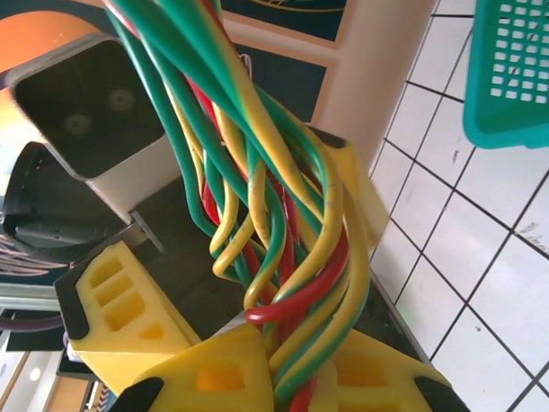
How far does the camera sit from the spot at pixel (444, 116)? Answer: approximately 19.0 inches
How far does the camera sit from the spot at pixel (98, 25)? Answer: approximately 21.5 inches
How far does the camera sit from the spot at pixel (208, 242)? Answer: approximately 6.3 inches
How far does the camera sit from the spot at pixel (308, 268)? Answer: approximately 2.5 inches
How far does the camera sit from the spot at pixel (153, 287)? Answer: approximately 4.2 inches
